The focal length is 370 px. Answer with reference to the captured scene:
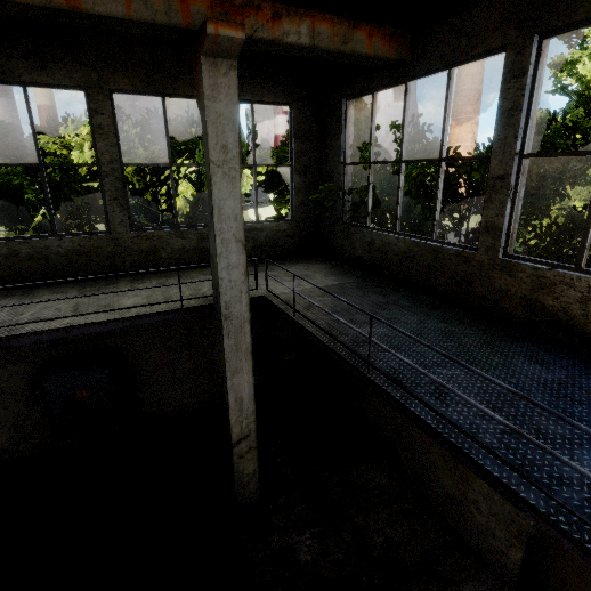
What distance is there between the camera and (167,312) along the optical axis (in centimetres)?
582

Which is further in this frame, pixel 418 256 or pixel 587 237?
pixel 418 256

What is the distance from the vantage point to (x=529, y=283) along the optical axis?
15.3ft

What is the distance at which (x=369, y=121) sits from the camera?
18.4m

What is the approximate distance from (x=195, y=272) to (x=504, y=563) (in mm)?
7579

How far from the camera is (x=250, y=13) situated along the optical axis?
4691mm

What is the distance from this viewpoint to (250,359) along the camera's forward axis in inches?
242

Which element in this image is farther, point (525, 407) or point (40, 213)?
point (40, 213)

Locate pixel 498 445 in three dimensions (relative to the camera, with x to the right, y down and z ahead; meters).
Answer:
(1.60, 1.18, 2.86)

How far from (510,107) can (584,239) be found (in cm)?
187

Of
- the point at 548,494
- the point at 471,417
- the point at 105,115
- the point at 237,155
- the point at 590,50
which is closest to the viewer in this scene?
the point at 548,494

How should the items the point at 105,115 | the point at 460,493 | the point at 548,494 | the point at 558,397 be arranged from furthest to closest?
the point at 105,115 > the point at 460,493 > the point at 558,397 > the point at 548,494

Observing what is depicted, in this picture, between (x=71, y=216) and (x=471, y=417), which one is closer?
(x=471, y=417)

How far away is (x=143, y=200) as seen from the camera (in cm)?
1212

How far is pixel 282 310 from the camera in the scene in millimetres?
5803

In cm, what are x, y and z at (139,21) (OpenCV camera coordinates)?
(-180, -318, 423)

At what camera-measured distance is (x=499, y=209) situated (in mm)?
4890

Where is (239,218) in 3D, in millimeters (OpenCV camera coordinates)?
(-829, -1139, 5387)

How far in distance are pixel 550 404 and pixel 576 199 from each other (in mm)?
7640

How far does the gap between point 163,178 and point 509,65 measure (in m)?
10.4

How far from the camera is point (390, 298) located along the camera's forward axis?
6.23 metres

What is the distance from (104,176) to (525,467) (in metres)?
7.80

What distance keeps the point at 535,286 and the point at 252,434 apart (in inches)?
199
